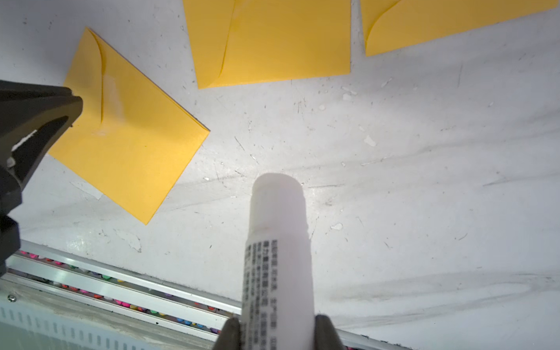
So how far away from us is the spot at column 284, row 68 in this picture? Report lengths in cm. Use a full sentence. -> In camera coordinates, the spot at column 284, row 68 has a depth of 18.8 centimeters.
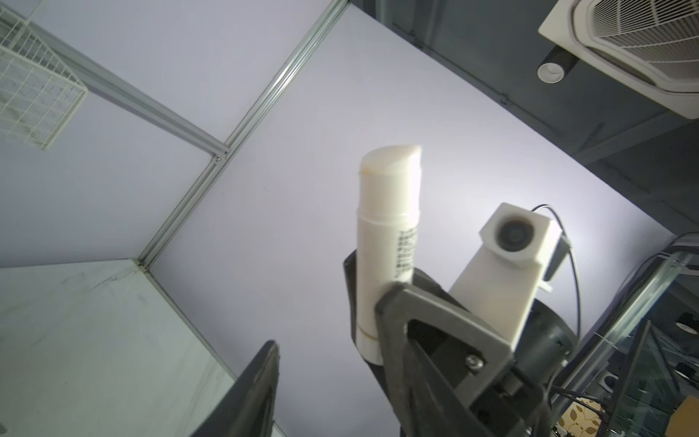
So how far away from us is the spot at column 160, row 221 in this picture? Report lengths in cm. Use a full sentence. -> In camera coordinates, the spot at column 160, row 221 has a depth of 72.4 centimeters.
